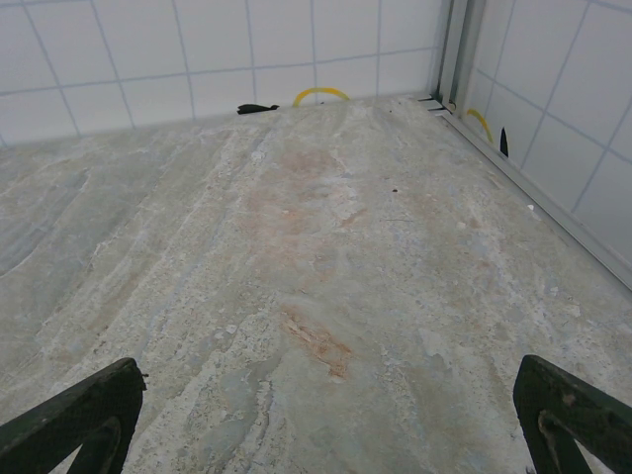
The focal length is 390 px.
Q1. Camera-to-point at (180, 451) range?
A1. 17.1 centimeters

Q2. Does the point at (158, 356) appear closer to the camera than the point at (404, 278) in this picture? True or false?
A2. true

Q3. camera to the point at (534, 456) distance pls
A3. 8.6 centimeters

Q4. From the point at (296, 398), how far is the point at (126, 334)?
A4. 10.5 centimeters

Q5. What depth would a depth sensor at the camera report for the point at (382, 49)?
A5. 45.7 centimeters

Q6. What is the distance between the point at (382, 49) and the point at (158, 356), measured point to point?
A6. 41.4 centimeters

